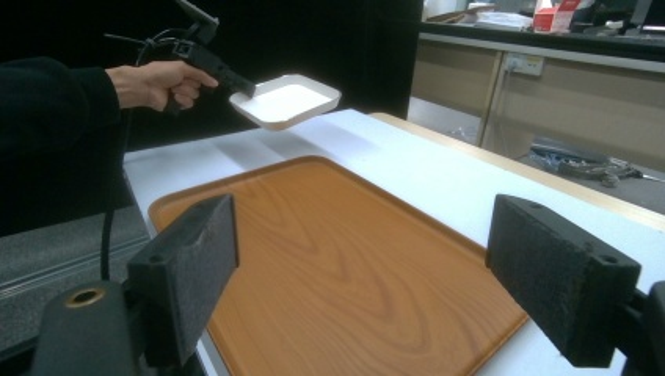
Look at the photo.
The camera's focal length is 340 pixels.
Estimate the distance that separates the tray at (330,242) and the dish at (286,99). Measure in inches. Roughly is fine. 13 in
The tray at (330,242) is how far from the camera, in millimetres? 374 mm
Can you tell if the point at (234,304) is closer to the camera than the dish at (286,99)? yes
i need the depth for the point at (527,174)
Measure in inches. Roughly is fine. 25 in
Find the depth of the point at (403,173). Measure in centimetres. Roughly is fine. 53 cm
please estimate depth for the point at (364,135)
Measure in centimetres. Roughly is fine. 67 cm
